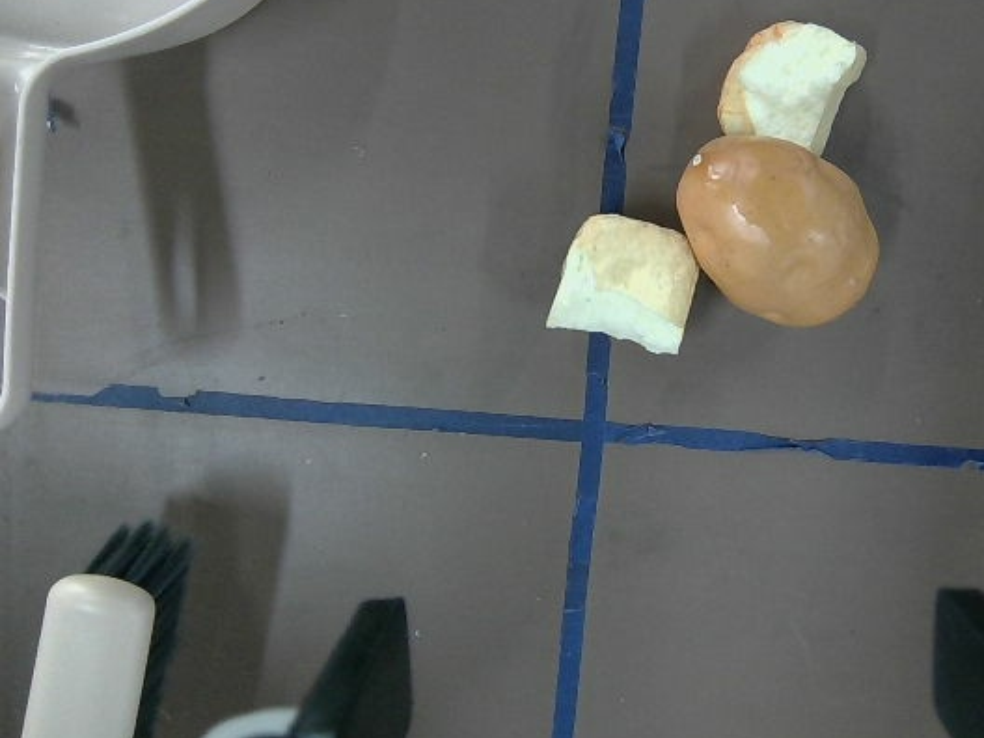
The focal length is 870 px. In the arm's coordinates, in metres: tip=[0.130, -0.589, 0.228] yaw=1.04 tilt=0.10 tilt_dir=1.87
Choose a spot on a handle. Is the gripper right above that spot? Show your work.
Handle: at (23, 69)
Spot straight below the gripper: (596, 411)
Offset right in the image ~ -0.199 m
Offset up in the image ~ 0.138 m
Image right, in the arm's axes = (cos(yaw), sin(yaw)) = (cos(1.04), sin(1.04)) = (0.506, 0.862)
Image up, in the arm's axes = (-sin(yaw), cos(yaw)) = (-0.862, 0.506)
Move = offset right * image right + offset up * image up = -0.199 * (0.506, 0.862) + 0.138 * (-0.862, 0.506) = (-0.220, -0.102) m
New position = tip + move = (0.130, -0.589) + (-0.220, -0.102) = (-0.090, -0.691) m
Distance to move = sqrt((-0.220)**2 + (-0.102)**2) = 0.242 m
Lined up (within 0.02 m)? 0.242 >= 0.02, so no
